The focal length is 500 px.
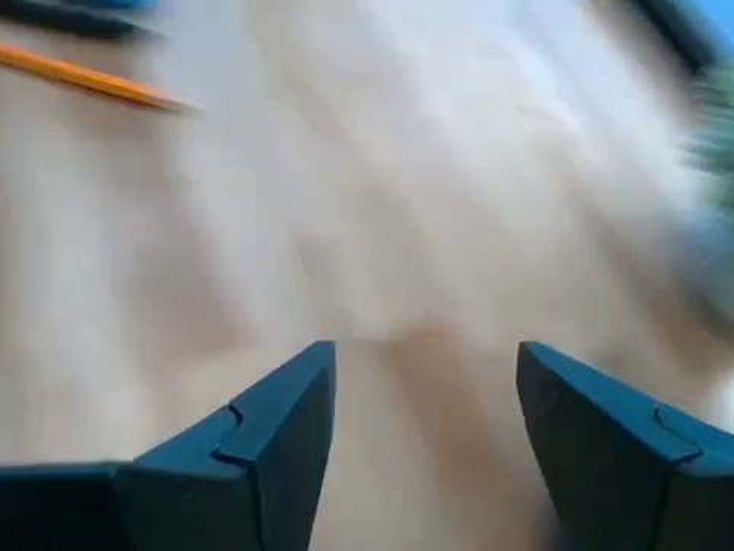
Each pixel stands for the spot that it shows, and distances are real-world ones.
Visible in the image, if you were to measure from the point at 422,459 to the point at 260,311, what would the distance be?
0.086m

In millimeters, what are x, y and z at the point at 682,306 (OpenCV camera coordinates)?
(161, 16, 246)

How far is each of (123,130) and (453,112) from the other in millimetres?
162

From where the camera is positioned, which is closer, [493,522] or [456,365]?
[493,522]

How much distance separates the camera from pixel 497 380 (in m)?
0.210

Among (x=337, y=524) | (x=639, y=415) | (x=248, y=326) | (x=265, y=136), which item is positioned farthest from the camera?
(x=265, y=136)

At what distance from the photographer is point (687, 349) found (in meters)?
0.236

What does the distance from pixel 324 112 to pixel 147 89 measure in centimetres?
8.1

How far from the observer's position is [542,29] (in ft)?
1.022

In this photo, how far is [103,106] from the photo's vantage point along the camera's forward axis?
22.5 cm

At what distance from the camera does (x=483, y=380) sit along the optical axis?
0.209 metres

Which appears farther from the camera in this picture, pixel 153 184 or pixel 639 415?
pixel 153 184

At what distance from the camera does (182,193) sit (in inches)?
8.49

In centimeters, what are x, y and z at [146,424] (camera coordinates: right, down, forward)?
(-7.7, 5.2, 17.7)

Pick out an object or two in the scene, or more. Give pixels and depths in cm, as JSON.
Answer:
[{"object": "pencil", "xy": [42, 61], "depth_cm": 22.2}]

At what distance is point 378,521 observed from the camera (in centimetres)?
17.9

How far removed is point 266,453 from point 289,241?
0.527 feet

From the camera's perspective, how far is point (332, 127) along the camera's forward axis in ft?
0.807
